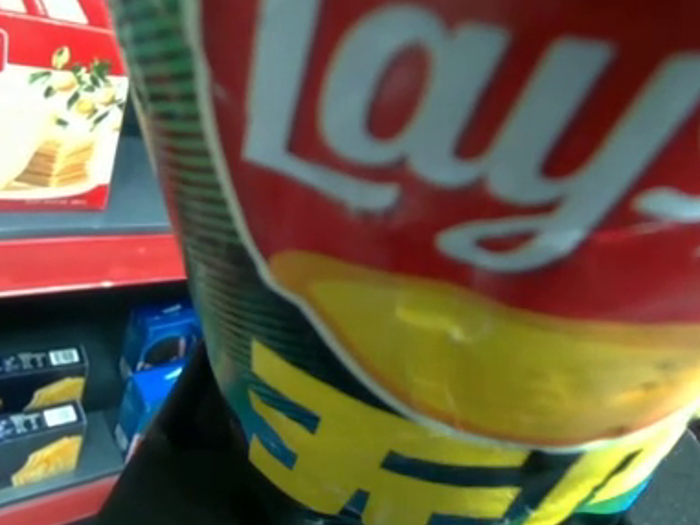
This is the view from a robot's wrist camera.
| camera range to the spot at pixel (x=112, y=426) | 799 mm. |
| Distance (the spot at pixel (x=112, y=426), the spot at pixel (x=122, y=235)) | 423 mm. |
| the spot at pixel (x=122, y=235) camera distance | 481 mm. |
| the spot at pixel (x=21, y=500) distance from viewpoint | 694 mm. |
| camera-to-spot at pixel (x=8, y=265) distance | 435 mm. |
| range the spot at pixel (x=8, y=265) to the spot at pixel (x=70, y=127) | 110 mm. |
